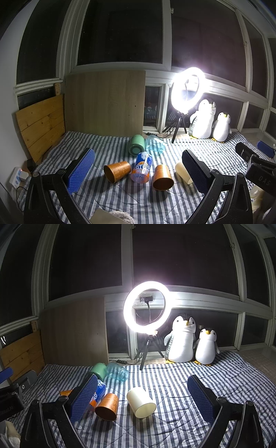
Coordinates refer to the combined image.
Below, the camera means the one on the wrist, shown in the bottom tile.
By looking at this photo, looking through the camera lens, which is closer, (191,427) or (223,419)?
(223,419)

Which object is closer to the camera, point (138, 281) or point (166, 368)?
point (166, 368)

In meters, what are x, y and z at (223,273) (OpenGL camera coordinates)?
(0.649, 0.500, -0.588)

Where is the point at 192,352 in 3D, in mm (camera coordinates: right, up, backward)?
(327, -99, -624)

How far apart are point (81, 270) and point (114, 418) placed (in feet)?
2.66

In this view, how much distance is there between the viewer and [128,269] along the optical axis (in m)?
0.58

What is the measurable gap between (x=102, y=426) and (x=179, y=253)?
986mm

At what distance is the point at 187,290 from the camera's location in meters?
0.63

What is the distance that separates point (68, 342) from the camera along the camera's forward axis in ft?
2.06

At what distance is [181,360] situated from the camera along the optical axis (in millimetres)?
620

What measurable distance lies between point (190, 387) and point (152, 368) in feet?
1.69

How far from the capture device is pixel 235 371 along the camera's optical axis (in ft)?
1.36

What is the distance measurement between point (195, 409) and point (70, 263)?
1.06m

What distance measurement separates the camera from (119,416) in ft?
1.02

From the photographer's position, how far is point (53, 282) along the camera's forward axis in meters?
0.60

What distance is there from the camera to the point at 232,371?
0.42 meters

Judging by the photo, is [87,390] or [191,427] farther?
[191,427]
